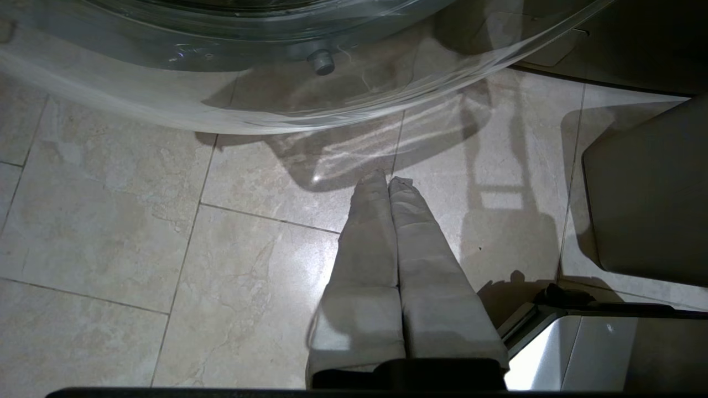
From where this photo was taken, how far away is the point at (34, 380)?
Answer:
Roughly 0.642 m.
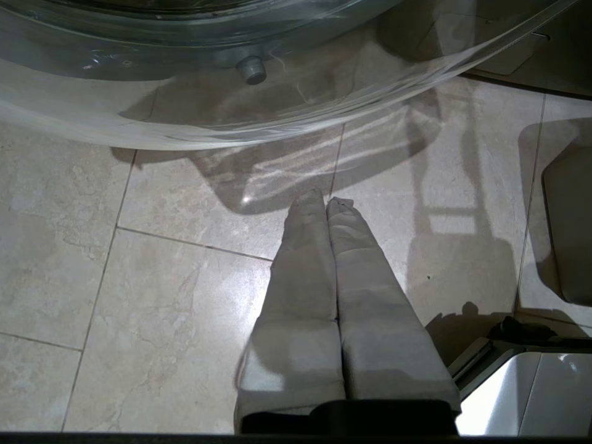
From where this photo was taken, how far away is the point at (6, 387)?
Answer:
Roughly 0.628 m.
